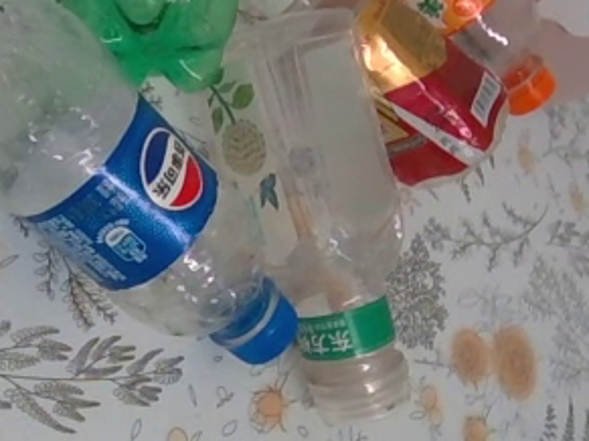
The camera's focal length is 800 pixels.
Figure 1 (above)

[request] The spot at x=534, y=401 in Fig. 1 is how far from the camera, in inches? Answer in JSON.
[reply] {"answer_in": 18.4}
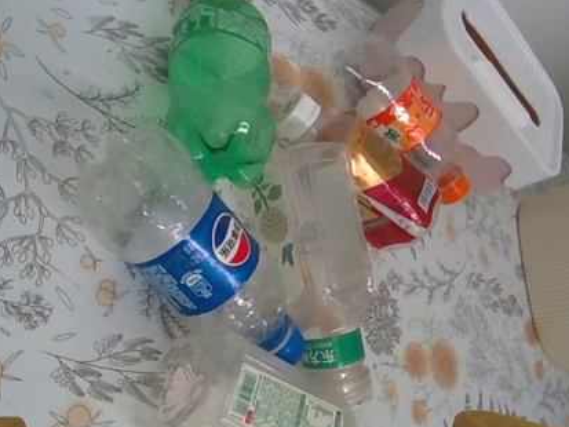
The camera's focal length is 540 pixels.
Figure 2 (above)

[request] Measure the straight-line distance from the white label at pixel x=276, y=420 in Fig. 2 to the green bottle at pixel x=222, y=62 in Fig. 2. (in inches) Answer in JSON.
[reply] {"answer_in": 7.4}
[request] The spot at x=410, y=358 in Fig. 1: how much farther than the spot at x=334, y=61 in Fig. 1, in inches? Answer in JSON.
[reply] {"answer_in": 3.3}
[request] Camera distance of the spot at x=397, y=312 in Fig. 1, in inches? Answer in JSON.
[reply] {"answer_in": 15.8}
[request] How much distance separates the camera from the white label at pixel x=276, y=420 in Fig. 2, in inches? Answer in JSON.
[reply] {"answer_in": 10.0}
